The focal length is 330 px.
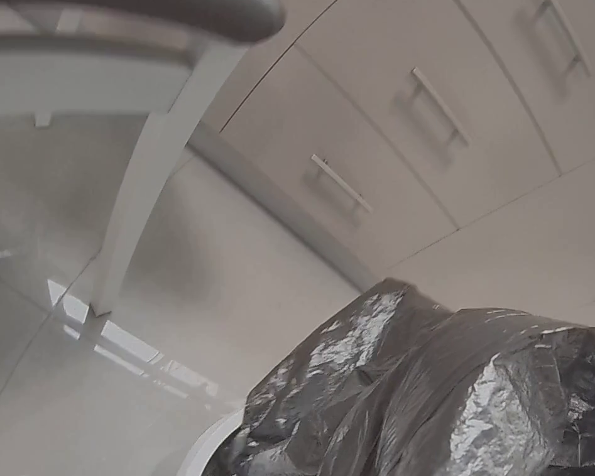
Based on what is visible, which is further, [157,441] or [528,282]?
[528,282]

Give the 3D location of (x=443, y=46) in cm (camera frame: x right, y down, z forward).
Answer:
(20.0, -30.0, 44.6)

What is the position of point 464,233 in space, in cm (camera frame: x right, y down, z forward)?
(33.3, -2.2, 61.2)

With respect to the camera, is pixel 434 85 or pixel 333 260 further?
pixel 333 260

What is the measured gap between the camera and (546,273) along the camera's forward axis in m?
0.59

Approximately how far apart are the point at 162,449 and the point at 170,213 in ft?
1.35

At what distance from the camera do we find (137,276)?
1.694ft

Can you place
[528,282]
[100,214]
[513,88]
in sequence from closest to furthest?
[513,88]
[100,214]
[528,282]

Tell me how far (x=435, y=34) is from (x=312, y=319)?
57.8cm

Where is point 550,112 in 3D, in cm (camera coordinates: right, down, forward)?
(38.5, -23.0, 43.1)

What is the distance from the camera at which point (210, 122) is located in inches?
25.12

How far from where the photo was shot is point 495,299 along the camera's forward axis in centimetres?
67.8

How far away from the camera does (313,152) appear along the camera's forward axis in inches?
24.47

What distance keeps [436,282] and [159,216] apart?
599 mm

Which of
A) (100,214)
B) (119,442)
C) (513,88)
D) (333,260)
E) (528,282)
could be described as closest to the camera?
(119,442)

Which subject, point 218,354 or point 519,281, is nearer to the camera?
point 218,354

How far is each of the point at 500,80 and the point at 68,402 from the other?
757mm

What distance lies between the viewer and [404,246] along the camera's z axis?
0.68 meters

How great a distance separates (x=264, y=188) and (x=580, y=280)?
751 mm

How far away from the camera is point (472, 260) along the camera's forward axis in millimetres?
640

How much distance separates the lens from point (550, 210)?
51.7cm

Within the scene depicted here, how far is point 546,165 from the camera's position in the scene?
0.48 metres

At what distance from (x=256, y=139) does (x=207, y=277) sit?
271mm
